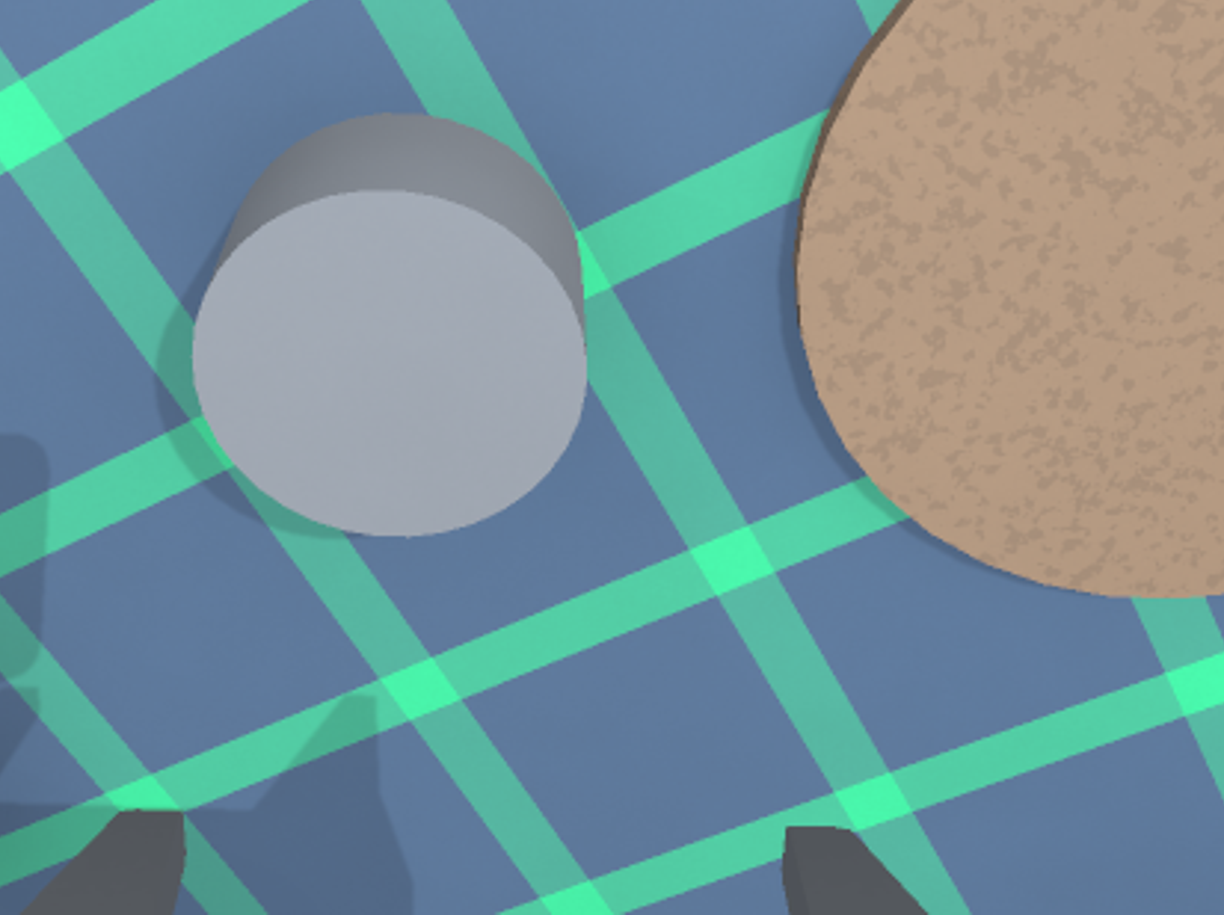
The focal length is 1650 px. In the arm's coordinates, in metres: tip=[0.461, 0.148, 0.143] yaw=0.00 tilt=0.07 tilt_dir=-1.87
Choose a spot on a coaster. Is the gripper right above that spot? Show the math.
Coaster: at (1115, 229)
Spot straight below the gripper: (503, 335)
Gap right in the picture ≈ 0.072 m
Gap up in the picture ≈ 0.005 m
Picture right, in the arm's axes = (cos(yaw), sin(yaw)) = (cos(0.00), sin(0.00)) = (1.000, 0.000)
Picture up, in the arm's axes = (-sin(yaw), cos(yaw)) = (0.000, 1.000)
Move = gap right × picture right + gap up × picture up = 0.072 × (1.000, 0.000) + 0.005 × (0.000, 1.000) = (0.072, 0.005) m
Target = tip + move = (0.461, 0.148) + (0.072, 0.005) = (0.533, 0.153) m
Length of the move = √(0.072² + 0.005²) = 0.072 m
Lined up (within 0.02 m)? 0.072 ≥ 0.02, so no
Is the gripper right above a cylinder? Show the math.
Cylinder: at (395, 327)
Spot straight below the gripper: (503, 335)
Gap right in the picture ≈ -0.012 m
Gap up in the picture ≈ 0.000 m
Picture right, in the arm's axes = (cos(yaw), sin(yaw)) = (cos(0.00), sin(0.00)) = (1.000, 0.000)
Picture up, in the arm's axes = (-sin(yaw), cos(yaw)) = (0.000, 1.000)
Move = gap right × picture right + gap up × picture up = -0.012 × (1.000, 0.000) + 0.000 × (0.000, 1.000) = (-0.012, 0.000) m
Target = tip + move = (0.461, 0.148) + (-0.012, 0.000) = (0.449, 0.148) m
Length of the move = √((-0.012)² + 0.000²) = 0.012 m
Lined up (within 0.02 m)? 0.012 < 0.02, so yes
